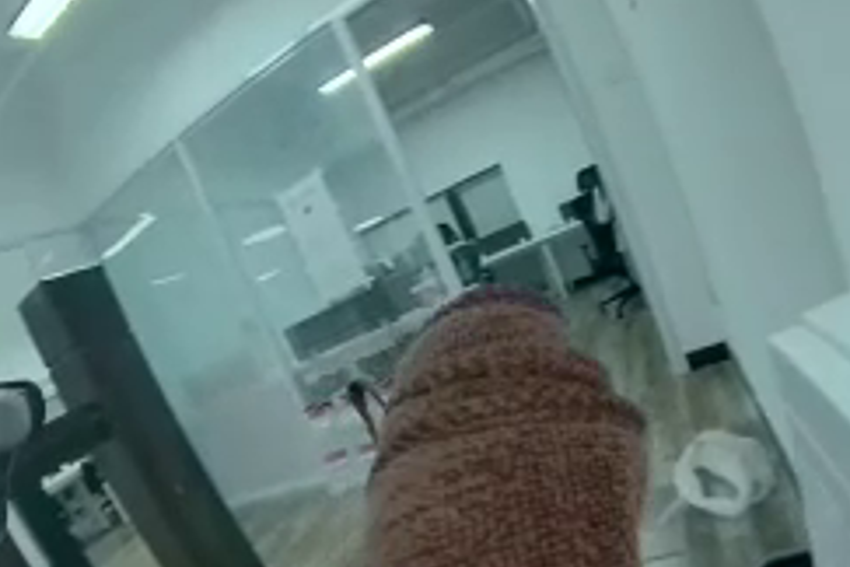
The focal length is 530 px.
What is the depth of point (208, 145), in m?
2.714
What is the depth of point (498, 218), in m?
5.940
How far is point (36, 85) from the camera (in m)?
2.378
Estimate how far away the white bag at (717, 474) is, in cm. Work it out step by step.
True span ≈ 29.1 cm
Opposite edges: (676, 474), (771, 474)
Apparent span = 771 - 676 = 95 px
Distance = focal length × true span / apparent span = 530 × 29.1 / 95 = 162.3 cm
